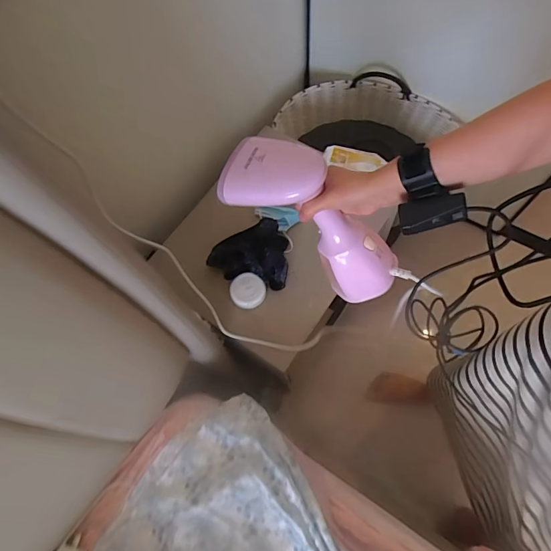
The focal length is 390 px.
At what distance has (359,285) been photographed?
602 mm

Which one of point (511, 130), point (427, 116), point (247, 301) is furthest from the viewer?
point (427, 116)

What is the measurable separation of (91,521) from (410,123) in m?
1.20

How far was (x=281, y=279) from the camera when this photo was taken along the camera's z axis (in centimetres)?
80.5

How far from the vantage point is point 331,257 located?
1.897 feet

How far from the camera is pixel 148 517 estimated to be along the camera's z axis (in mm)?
600

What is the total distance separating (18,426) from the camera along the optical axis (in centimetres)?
39.5

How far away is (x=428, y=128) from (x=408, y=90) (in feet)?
0.39

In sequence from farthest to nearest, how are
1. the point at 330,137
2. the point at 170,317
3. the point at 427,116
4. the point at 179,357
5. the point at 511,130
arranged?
the point at 330,137 → the point at 427,116 → the point at 179,357 → the point at 170,317 → the point at 511,130

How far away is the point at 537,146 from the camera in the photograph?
0.38 metres

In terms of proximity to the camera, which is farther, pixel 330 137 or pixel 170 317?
pixel 330 137

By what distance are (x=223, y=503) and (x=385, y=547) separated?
0.25 metres

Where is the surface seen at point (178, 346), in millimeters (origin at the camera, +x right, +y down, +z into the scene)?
(-155, 113, 621)

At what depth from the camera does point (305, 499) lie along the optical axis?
0.57 meters

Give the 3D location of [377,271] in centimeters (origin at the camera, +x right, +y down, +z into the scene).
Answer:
(15.4, -0.6, 58.8)

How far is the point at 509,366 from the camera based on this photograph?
0.62 m

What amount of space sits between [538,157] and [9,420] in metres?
0.58

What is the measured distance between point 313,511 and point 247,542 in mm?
109

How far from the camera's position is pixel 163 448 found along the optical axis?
64.9 cm

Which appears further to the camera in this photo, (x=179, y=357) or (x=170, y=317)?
(x=179, y=357)

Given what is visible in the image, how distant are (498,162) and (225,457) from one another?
56.4cm

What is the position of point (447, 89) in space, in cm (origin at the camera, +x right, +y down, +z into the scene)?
(47.5, -51.4, 108.0)

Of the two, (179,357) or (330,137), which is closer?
(179,357)
